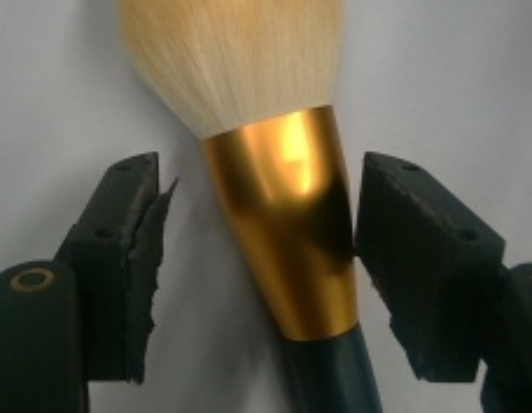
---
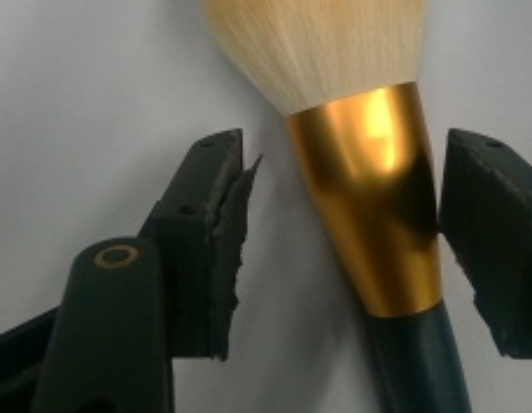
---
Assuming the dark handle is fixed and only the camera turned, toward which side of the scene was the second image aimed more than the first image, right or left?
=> Left
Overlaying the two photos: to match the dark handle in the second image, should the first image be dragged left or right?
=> Right
